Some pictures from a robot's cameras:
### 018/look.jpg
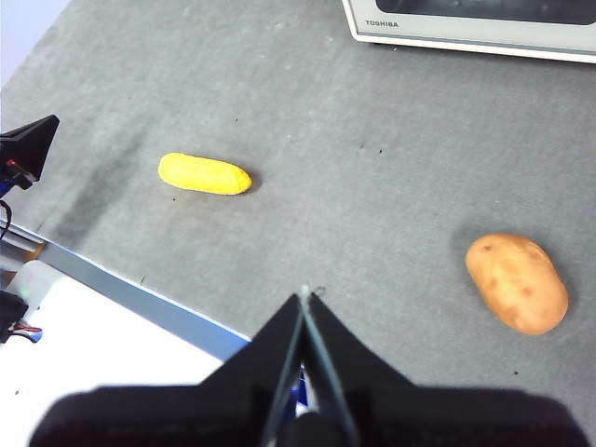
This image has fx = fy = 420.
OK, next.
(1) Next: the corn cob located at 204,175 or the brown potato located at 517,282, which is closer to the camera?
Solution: The brown potato is closer.
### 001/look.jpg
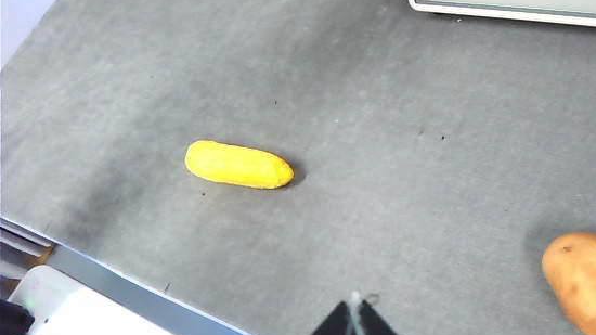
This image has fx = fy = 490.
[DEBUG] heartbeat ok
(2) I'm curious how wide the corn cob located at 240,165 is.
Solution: Looks like 1.6 inches.
